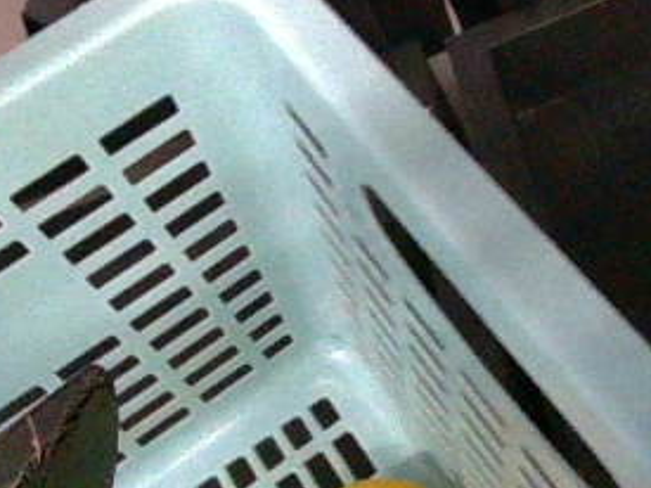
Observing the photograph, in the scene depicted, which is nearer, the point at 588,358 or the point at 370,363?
the point at 588,358

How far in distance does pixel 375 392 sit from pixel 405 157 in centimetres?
19.0

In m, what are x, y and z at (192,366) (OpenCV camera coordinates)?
(-0.051, 0.047, 0.380)

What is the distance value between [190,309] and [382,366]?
0.245 ft

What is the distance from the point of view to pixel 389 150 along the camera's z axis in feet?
0.721

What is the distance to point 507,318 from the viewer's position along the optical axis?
7.53 inches

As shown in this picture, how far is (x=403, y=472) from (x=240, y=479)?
0.071 metres

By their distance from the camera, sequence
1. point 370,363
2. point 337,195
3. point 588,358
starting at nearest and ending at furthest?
point 588,358 < point 337,195 < point 370,363

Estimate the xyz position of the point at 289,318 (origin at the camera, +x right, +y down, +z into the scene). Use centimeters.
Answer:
(-1.4, 3.0, 38.6)

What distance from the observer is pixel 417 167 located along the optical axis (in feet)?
0.705

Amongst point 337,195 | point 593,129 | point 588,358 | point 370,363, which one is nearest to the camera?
point 588,358

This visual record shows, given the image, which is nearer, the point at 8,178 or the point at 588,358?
the point at 588,358

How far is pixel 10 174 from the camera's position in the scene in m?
0.286

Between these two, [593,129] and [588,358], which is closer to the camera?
[588,358]

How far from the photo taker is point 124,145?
0.975ft

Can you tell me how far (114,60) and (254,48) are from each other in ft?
0.132

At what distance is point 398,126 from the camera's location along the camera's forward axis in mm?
224

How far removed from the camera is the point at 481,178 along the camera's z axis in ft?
0.687

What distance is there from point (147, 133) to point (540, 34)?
390 millimetres

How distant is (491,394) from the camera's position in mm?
239

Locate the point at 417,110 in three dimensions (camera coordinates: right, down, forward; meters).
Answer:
(0.022, -0.032, 0.226)

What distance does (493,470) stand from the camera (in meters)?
0.284

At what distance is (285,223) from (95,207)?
66 mm
